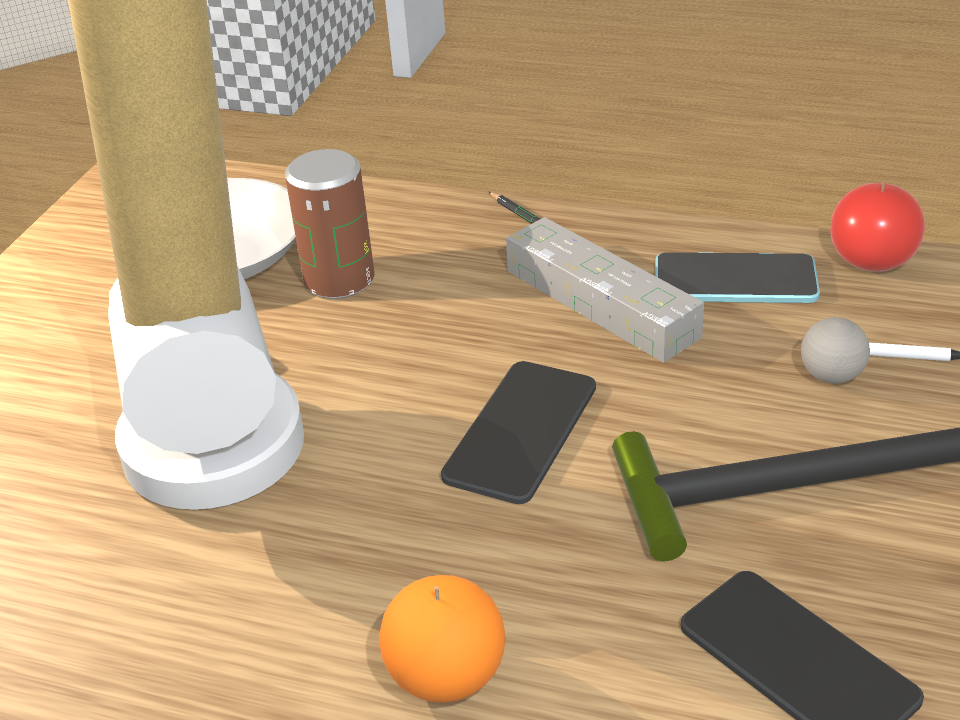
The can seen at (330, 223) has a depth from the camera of 115cm.
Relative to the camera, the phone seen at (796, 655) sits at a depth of 85cm.
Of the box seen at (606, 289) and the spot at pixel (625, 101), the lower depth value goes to the box seen at (606, 289).
